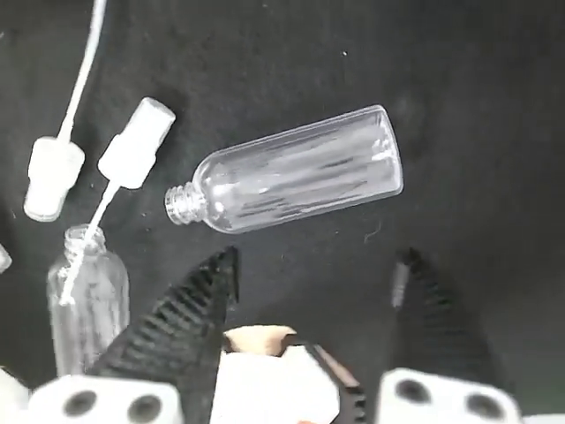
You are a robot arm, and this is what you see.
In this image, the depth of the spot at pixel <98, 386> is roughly 7.8 centimeters.
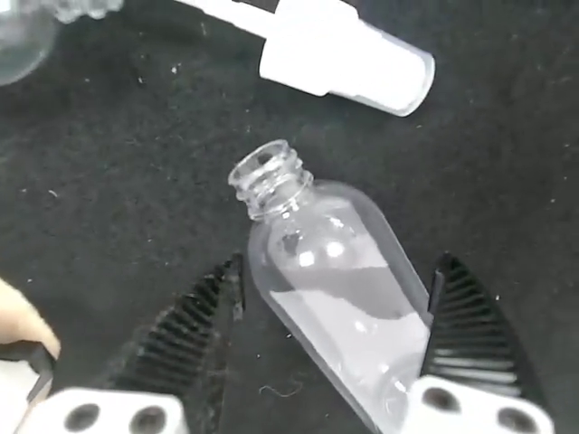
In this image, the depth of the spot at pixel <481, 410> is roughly 7.3 centimeters.
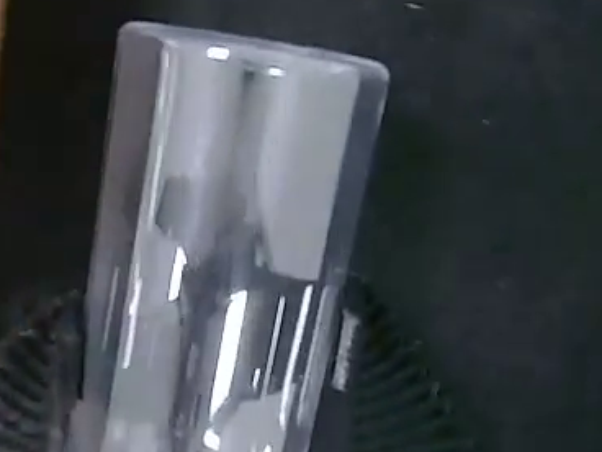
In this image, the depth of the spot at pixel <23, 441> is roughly 9.5 centimeters.
